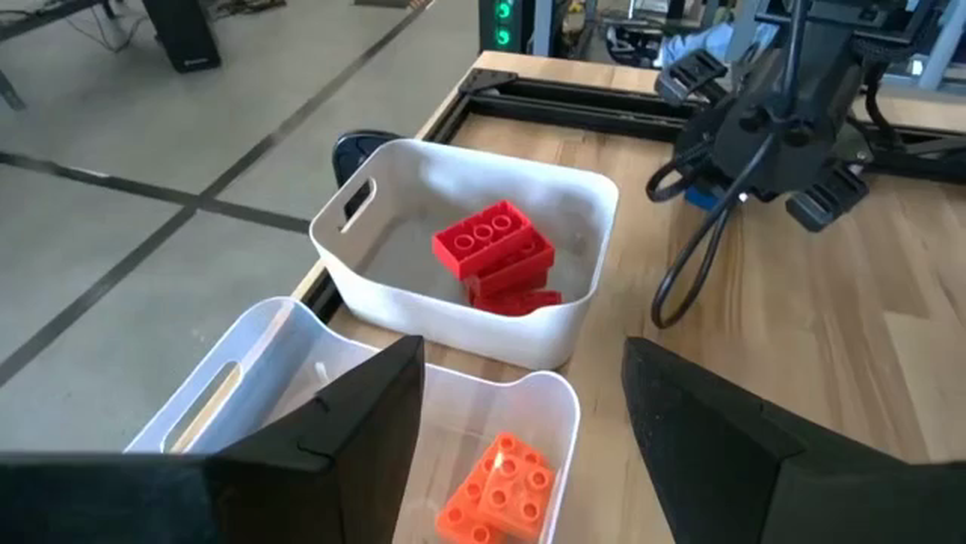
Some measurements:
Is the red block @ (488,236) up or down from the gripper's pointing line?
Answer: down
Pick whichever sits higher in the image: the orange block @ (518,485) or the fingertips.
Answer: the fingertips
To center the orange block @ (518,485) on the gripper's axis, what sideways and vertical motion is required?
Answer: right 0.6 cm, then down 13.5 cm
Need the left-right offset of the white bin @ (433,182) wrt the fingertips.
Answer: left 5.7 cm
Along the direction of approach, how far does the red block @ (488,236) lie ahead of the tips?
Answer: 23.4 cm
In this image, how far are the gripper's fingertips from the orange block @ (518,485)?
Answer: 17.2 cm
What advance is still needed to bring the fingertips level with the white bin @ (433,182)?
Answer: 33.2 cm
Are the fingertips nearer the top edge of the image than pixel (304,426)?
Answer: yes
